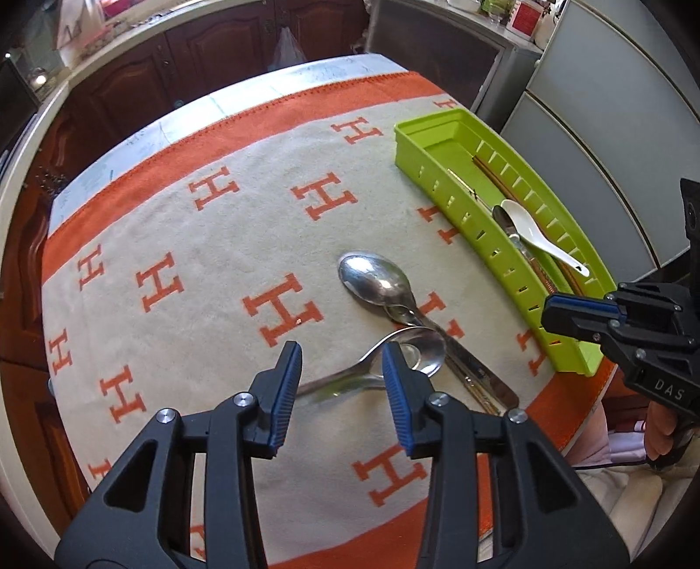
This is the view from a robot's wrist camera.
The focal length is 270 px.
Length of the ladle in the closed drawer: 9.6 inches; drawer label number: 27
**Kindly provide the distance between the green tray at (437, 174) and the white ceramic spoon at (538, 236).**
5.3 inches or so.

**Depth of the green tray at (437, 174) from the viewer?**
The green tray at (437, 174) sits about 8.6 inches away.

**Tell me the distance from the viewpoint to the white ceramic spoon at (538, 236).**
Close to 9.1 inches.

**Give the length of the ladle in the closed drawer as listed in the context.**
9.6 inches

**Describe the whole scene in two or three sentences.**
A table covered with a pale cloth patterned with orange H shapes holds some metal spoons and a green plastic tray with a white spoon and other utensils in it. Black gripper fingers reach in from the bottom edge, and another black gripper held by a hand is at the right. Brown wooden cabinets line the background.

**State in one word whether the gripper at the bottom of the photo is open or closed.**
Open

